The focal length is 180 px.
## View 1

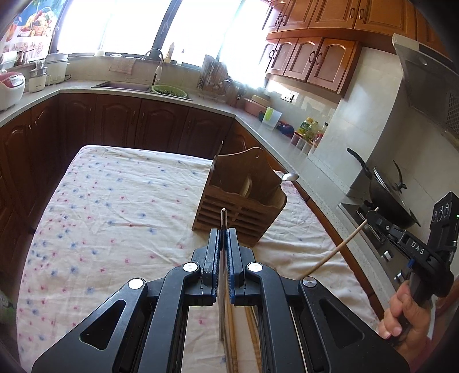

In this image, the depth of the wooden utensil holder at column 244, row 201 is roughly 303 millimeters.
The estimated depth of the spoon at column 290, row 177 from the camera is 322 millimeters.
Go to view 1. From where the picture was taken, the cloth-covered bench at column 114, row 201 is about 331 millimeters away.
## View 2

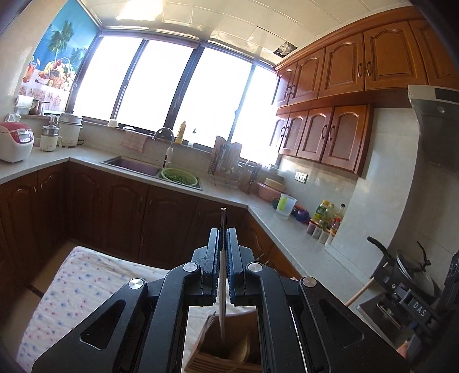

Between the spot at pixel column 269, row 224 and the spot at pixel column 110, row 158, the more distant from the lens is the spot at pixel column 110, row 158.
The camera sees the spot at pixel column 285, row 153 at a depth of 1463 millimeters.
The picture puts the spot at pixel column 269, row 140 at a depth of 1793 millimeters.
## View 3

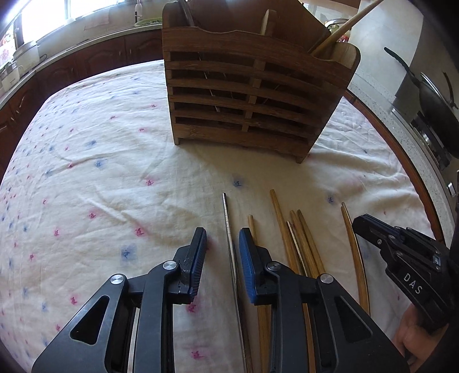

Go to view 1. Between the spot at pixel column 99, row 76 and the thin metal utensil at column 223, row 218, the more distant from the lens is the spot at pixel column 99, row 76.
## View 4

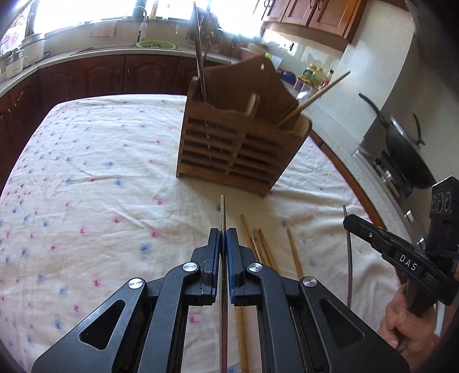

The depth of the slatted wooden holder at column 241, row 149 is 211 millimeters.
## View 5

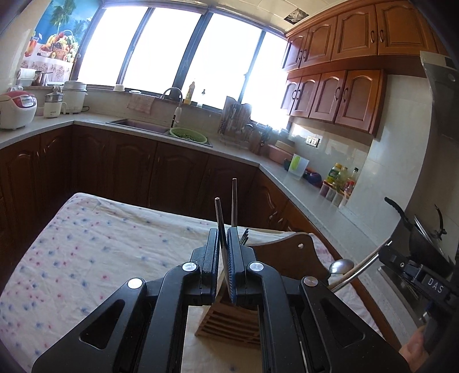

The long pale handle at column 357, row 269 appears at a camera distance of 151 millimeters.
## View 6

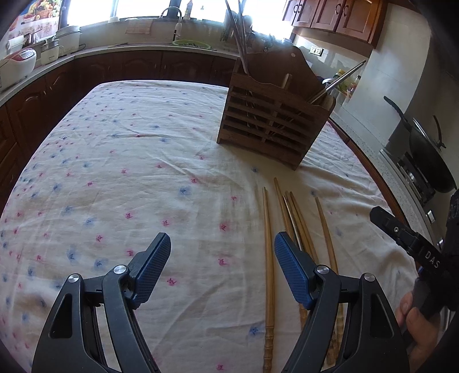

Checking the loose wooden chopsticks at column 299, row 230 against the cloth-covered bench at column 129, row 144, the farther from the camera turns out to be the cloth-covered bench.
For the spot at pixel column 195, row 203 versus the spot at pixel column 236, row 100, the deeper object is the spot at pixel column 236, row 100.
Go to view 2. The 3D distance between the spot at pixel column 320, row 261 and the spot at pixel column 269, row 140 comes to 1390 millimeters.
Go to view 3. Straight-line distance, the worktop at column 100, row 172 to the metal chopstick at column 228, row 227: 132 millimeters.
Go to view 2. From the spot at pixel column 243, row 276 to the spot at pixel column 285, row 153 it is 1537 millimeters.
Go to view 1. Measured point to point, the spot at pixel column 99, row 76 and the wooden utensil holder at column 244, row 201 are 1841 millimeters apart.
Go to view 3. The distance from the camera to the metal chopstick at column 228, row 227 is 131 millimeters.
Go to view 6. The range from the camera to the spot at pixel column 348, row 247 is 194 millimeters.
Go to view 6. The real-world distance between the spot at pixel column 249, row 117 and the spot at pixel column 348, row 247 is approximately 239 millimeters.
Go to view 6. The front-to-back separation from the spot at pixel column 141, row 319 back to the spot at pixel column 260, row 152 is 181 millimeters.
